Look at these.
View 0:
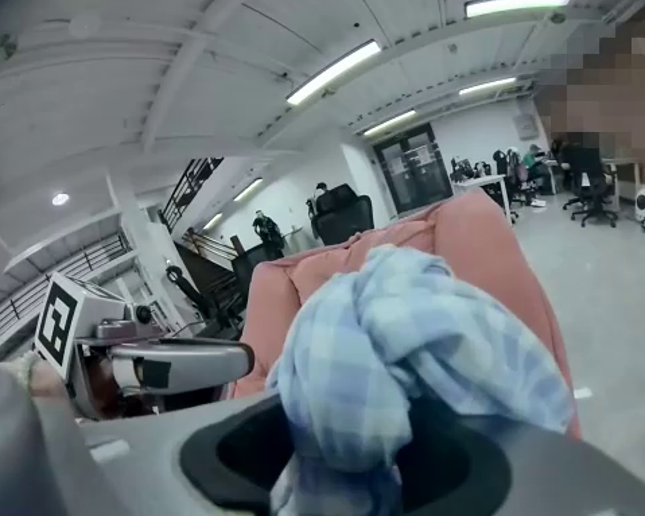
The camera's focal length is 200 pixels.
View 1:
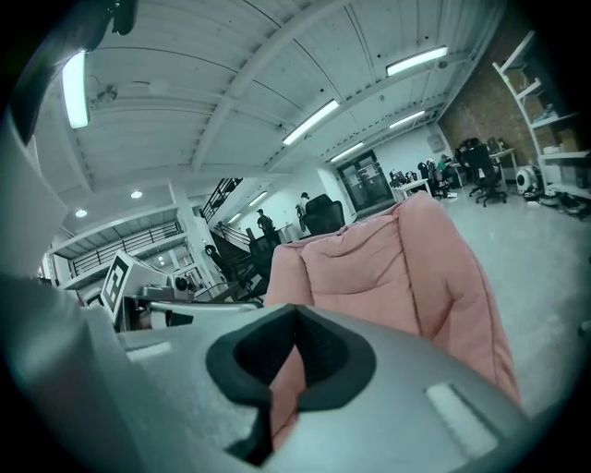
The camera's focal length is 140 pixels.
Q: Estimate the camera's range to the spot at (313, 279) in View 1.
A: 0.54 m.
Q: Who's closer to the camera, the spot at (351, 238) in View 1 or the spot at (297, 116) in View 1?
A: The spot at (351, 238) in View 1.
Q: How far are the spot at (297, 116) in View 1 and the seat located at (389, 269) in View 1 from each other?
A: 3.35 m.
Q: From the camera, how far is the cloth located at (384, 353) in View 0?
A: 0.07 m.
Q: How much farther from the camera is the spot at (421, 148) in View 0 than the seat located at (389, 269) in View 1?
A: 4.74 m.
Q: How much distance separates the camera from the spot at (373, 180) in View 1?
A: 4.91 m.
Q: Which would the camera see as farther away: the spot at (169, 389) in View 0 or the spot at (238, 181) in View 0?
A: The spot at (238, 181) in View 0.
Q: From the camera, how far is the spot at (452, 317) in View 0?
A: 0.06 m.
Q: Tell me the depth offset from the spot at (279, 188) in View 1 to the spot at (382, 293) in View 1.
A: -4.84 m.
